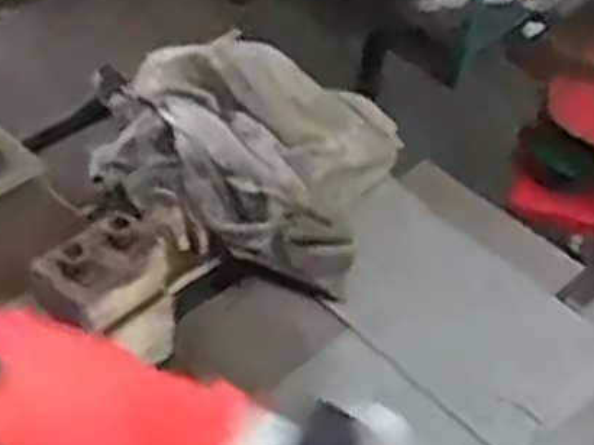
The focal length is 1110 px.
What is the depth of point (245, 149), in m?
0.798
